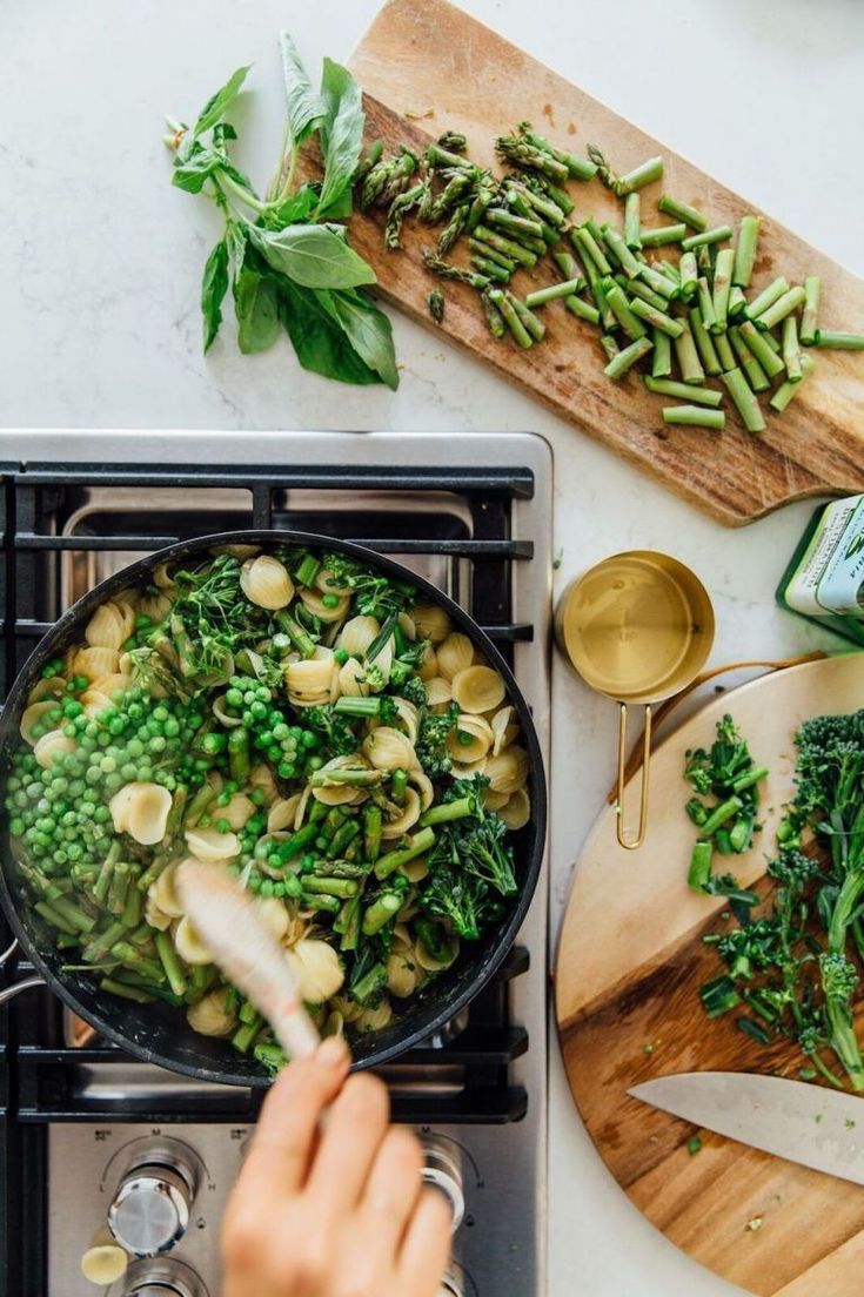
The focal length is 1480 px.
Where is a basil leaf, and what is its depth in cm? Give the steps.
Position in the image: (339, 132)
Edge pixels: (327, 210), (340, 64)
Span in the image = sqrt((340 - 327)^2 + (210 - 64)^2) = 147 px
Actual span: about 7.8 cm
Distance = focal length * actual span / span in the image = 1480 * 7.8 / 147 = 78.5 cm
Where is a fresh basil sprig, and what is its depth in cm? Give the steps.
Position in the image: (289, 229)
Edge pixels: (248, 69), (323, 375)
Span in the image = sqrt((323 - 248)^2 + (375 - 69)^2) = 315 px
Actual span: about 17.1 cm
Distance = focal length * actual span / span in the image = 1480 * 17.1 / 315 = 80.3 cm
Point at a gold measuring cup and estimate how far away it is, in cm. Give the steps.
Position in the image: (636, 644)
Edge pixels: (630, 848), (638, 550)
Span in the image = sqrt((638 - 630)^2 + (848 - 550)^2) = 298 px
Actual span: about 16.1 cm
Distance = focal length * actual span / span in the image = 1480 * 16.1 / 298 = 80.0 cm
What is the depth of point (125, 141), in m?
0.843
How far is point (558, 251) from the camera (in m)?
0.828
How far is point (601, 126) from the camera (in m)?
0.828
